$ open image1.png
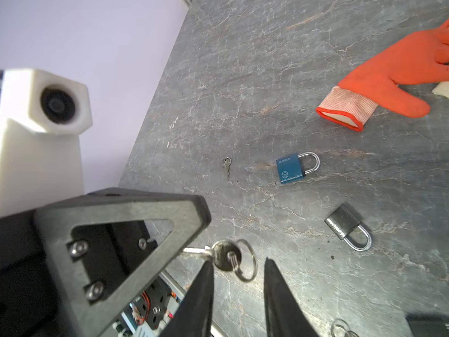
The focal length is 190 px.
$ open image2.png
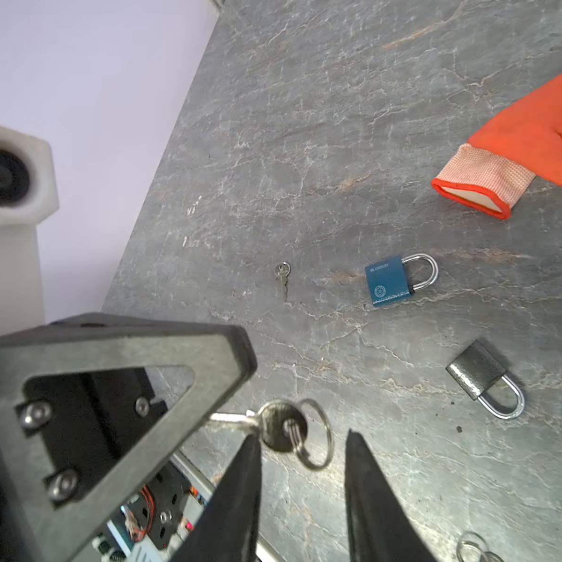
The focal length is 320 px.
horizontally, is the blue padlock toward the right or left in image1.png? Right
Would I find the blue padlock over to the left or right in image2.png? Right
